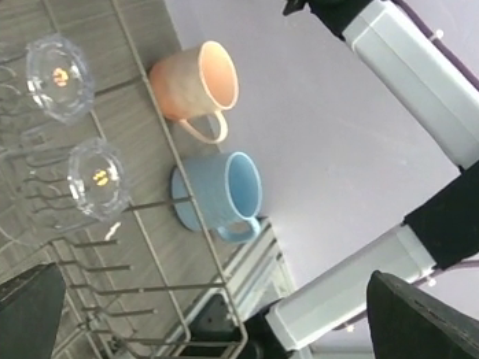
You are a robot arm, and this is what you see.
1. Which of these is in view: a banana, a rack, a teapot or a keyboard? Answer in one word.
Rack
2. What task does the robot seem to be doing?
It seems to be handling cups and mugs at a wire drying rack.
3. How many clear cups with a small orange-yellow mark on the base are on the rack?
Two clear cups
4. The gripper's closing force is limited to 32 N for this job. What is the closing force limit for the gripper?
The gripper's closing force is limited to 32 N.
5. Confirm or deny: the peach-orange mug seen at <196, 87> is wider than 2 inches.
yes
